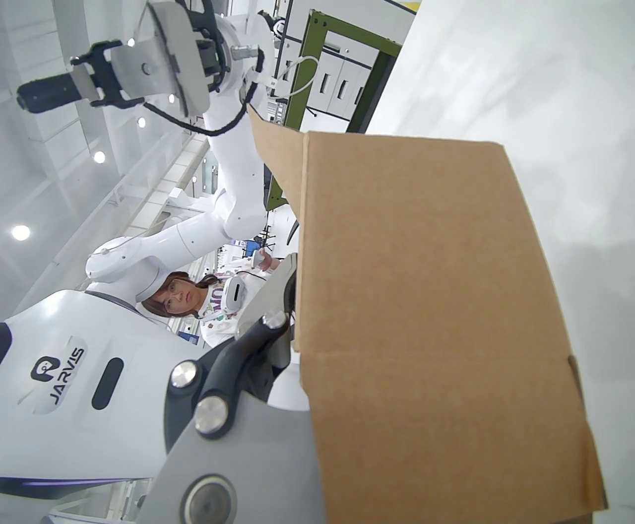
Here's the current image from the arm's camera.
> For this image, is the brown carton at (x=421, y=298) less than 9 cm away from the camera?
Yes.
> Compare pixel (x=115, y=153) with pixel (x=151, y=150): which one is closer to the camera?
pixel (x=115, y=153)
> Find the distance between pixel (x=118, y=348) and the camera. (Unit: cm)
34.3
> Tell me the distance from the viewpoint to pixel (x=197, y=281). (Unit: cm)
104.4
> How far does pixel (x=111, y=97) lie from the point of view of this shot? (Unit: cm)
18.1
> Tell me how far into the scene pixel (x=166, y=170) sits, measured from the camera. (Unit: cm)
580.9
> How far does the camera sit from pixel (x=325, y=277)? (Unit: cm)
6.6
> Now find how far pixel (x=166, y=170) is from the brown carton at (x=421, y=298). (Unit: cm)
706.4
